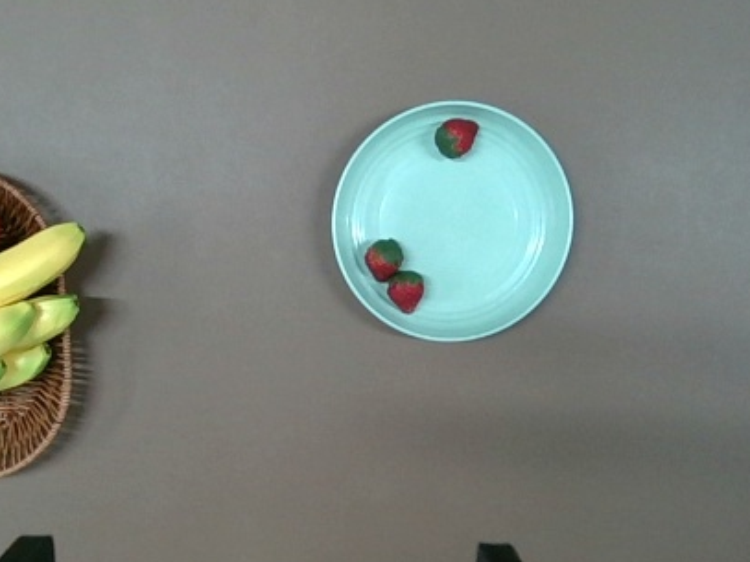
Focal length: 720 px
Would the mint-green plate make it through a 150 millimetres-wide passage?

nope

In three-dimensional space, how far apart are the mint-green plate at 480,222 and the strawberry at 456,135?

around 79 millimetres

In this picture, how far from the camera is the mint-green plate?

around 611 millimetres

